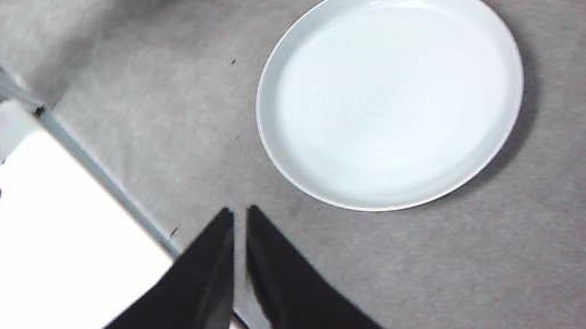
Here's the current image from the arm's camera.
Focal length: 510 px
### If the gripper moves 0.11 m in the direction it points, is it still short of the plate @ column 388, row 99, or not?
Yes

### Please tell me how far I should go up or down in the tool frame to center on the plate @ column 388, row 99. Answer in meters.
0.062 m down

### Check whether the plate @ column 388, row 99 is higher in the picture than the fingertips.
Yes

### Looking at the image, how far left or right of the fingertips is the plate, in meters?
0.110 m right

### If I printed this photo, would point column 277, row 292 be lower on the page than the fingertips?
Yes

